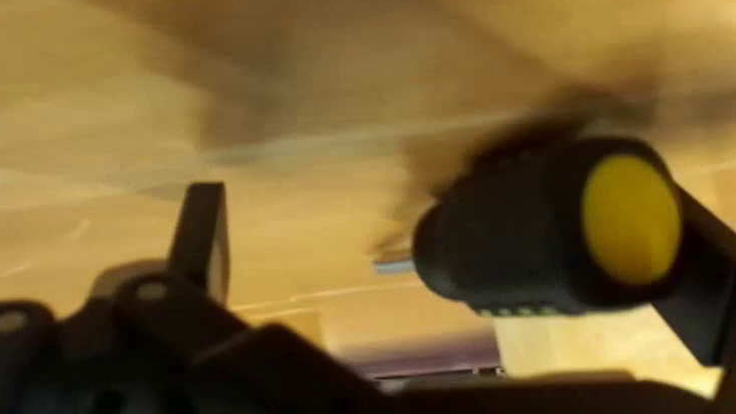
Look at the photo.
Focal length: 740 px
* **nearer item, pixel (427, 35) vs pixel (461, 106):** pixel (427, 35)
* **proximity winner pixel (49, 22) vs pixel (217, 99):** pixel (49, 22)
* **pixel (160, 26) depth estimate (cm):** 10.4
